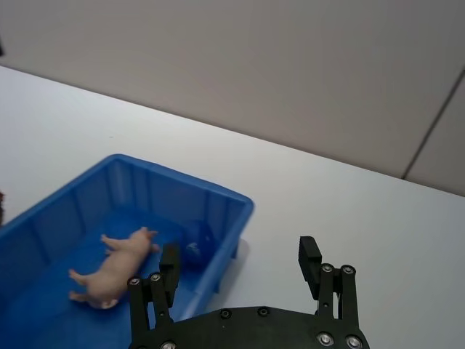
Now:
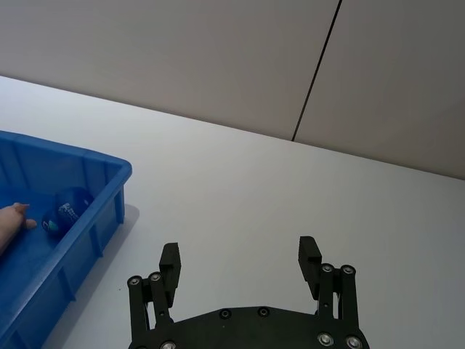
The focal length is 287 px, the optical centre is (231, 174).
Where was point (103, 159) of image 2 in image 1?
[227, 194]
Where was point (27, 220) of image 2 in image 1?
[153, 245]
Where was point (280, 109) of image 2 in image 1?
[394, 145]
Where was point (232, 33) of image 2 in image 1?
[348, 65]
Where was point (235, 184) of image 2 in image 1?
[345, 226]
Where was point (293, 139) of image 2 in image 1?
[404, 177]
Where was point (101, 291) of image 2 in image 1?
hidden
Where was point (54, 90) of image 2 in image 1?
[166, 115]
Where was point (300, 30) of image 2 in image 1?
[430, 62]
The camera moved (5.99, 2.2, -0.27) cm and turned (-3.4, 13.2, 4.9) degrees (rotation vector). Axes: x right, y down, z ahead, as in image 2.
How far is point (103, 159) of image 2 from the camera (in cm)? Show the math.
Same point in image 1: (227, 194)
Lens distortion: small
Without the rotation = (227, 194) rotated by (3.4, -13.2, -4.9) degrees = (161, 180)
Disparity in x = 161 - 103 = 58 px
Pixels from centre = 161 - 231 = -70 px
Depth = (focal length × move right - pixels from centre × move ahead) / disparity = (287 × 5.99 - (-70) × (-0.27)) / 58 = (1719.13 - 18.9) / 58 = 1700.23 / 58 = 29.3 cm
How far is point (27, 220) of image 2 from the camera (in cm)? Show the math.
Same point in image 1: (153, 245)
Lens distortion: small
Without the rotation = (153, 245) rotated by (3.4, -13.2, -4.9) degrees = (84, 243)
Disparity in x = 84 - 27 = 57 px
Pixels from centre = 84 - 231 = -147 px
Depth = (focal length × move right - pixels from centre × move ahead) / disparity = (287 × 5.99 - (-147) × (-0.27)) / 57 = (1719.13 - 39.69) / 57 = 1679.44 / 57 = 29.5 cm
